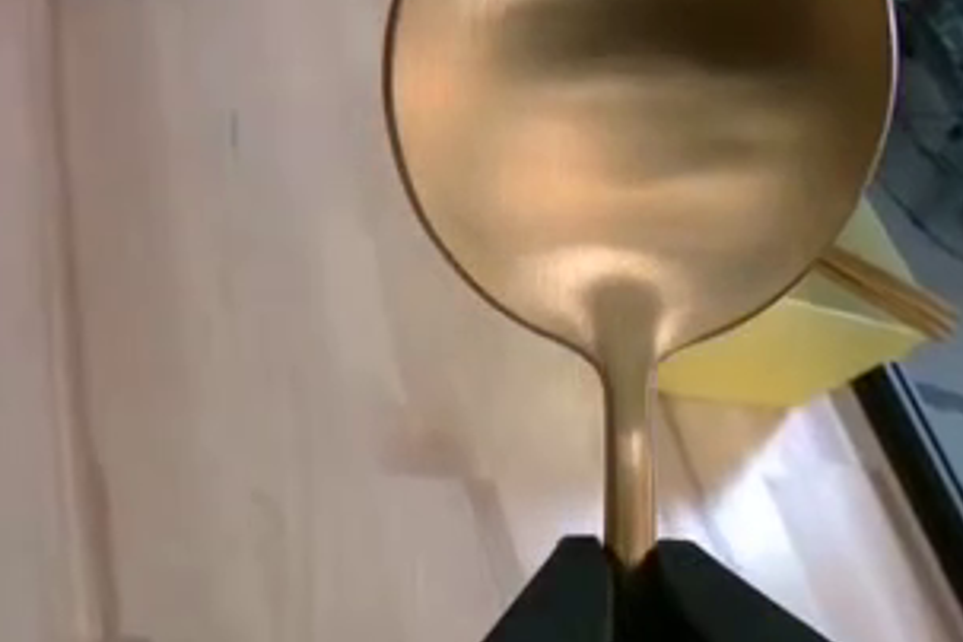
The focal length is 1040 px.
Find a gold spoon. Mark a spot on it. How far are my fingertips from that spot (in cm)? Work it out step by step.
Where the fingertips would meet: at (650, 591), depth ≈ 10.9 cm
Gold spoon: at (643, 27), depth ≈ 11.1 cm
Forward = object depth − fingertip depth = 11.1 − 10.9 = 0.2 cm
Right of the fingertips ≈ 0.0 cm
Down from the fingertips ≈ -6.0 cm
Total distance = √(forward² + right² + down²) = √(0.2² + 0.0² + (-6.0)²) = 6.0 cm
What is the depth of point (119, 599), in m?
0.23
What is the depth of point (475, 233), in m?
0.11
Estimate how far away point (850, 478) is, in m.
0.44
